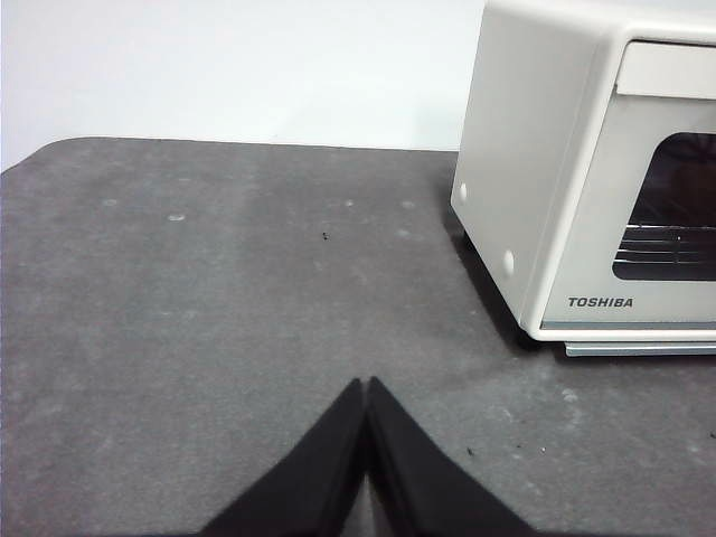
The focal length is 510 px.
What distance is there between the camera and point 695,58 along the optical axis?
23.5 centimetres

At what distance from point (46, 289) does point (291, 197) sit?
255 millimetres

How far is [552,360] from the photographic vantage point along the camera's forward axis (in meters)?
0.344

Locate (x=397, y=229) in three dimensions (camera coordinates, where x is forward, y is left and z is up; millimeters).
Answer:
(505, -31, 39)

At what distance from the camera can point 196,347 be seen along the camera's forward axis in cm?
33.2

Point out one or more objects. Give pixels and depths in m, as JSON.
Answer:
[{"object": "oven", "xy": [538, 168], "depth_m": 0.301}]

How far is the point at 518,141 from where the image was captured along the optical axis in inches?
12.98

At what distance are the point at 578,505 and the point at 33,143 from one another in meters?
0.763

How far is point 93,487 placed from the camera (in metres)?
0.241

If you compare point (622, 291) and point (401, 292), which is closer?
point (622, 291)

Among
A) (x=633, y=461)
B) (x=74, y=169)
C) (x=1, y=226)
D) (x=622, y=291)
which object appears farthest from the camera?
(x=74, y=169)

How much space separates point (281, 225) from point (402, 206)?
13.9 centimetres

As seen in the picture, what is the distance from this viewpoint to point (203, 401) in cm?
29.1

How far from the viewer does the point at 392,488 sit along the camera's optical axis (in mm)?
77

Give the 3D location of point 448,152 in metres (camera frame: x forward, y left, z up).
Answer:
(0.736, -0.118, 0.169)

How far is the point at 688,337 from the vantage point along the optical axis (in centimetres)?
32.8

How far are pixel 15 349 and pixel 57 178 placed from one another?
0.306 meters

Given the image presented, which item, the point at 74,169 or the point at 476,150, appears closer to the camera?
the point at 476,150
